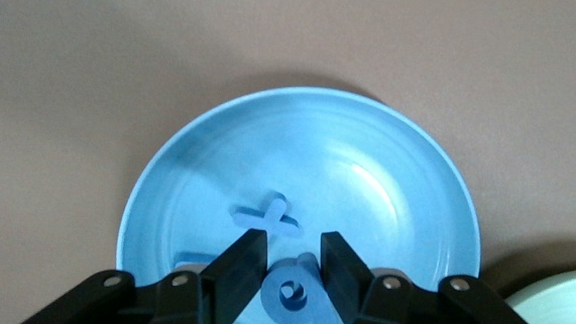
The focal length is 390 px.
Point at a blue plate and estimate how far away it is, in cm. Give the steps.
Position in the image: (323, 157)
Edges: (136, 185), (466, 189)
Apparent size = √((466 - 136)² + (189 - 185)²) = 330 px
Physical size ≈ 17.2 cm
Depth = focal length · physical size / apparent size = 390 · 17.2 / 330 = 20.3 cm
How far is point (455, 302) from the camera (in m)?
0.099
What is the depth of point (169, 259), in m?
0.223
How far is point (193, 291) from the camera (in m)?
0.105
